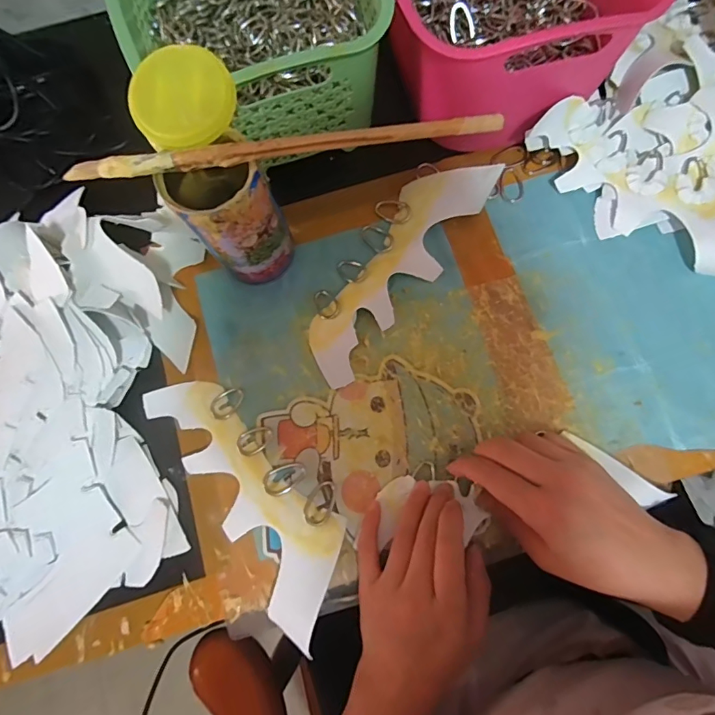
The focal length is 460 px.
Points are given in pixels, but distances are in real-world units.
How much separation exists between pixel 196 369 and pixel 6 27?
1.416 ft

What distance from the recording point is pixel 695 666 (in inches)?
14.28

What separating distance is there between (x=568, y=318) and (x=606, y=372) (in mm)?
53

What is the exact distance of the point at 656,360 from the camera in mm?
361

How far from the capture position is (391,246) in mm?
397

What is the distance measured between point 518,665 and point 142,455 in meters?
0.36

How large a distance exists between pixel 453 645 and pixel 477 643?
23mm

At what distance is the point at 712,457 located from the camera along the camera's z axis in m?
0.34

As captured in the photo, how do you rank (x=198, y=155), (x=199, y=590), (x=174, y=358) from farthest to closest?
(x=174, y=358) > (x=199, y=590) > (x=198, y=155)

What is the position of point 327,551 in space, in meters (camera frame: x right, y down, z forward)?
(-0.022, 0.145, 0.344)

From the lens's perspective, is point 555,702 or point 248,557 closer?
point 555,702

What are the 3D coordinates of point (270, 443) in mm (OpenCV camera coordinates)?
(-68, 68, 369)

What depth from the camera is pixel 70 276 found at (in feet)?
1.25

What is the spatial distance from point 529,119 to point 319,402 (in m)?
0.30

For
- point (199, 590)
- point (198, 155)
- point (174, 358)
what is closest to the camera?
point (198, 155)

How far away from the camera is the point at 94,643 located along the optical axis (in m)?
0.35

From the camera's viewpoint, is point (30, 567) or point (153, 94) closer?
point (153, 94)

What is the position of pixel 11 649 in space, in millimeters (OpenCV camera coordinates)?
(-259, 219, 358)

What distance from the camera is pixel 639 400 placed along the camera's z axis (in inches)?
13.99

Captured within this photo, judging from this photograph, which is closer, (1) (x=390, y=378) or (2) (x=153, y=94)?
(2) (x=153, y=94)

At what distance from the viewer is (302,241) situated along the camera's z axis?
40.9cm

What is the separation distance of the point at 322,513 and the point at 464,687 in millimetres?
204

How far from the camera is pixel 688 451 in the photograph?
1.130ft
